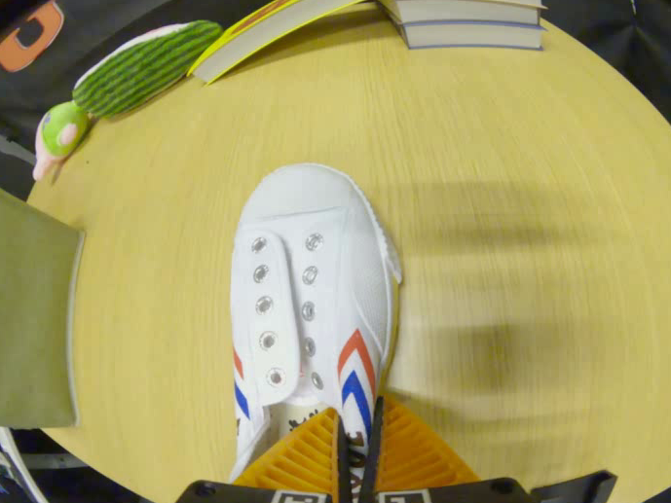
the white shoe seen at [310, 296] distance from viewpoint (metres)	0.148
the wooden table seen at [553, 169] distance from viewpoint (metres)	0.177
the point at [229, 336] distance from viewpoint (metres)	0.200
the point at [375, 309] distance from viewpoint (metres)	0.140
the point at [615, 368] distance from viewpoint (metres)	0.118
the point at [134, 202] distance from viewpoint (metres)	0.295
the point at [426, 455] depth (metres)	0.084
